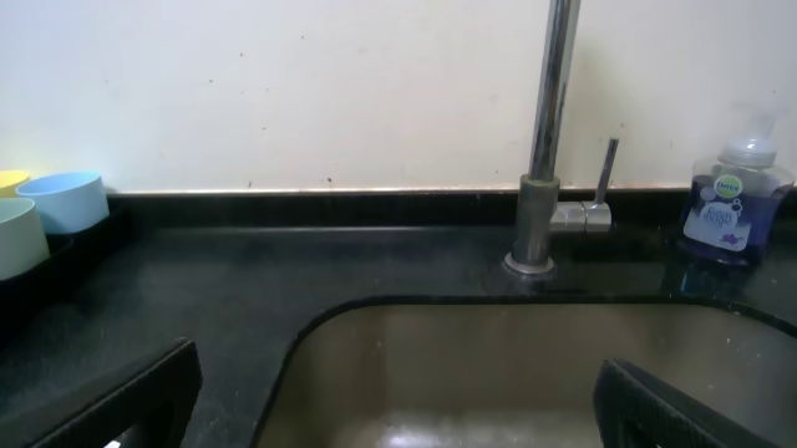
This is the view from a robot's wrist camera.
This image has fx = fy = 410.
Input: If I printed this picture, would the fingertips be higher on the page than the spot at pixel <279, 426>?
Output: Yes.
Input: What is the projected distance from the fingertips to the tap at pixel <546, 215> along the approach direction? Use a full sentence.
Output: Only counting the approach direction, the tap at pixel <546, 215> is forward of the fingertip plane by 11.8 inches.
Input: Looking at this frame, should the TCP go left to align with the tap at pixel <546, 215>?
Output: no
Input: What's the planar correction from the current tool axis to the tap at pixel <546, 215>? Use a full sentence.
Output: The in-plane displacement from the gripper axis to the tap at pixel <546, 215> amounts to 5.7 inches right and 4.4 inches down.
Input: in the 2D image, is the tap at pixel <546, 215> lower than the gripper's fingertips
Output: No.
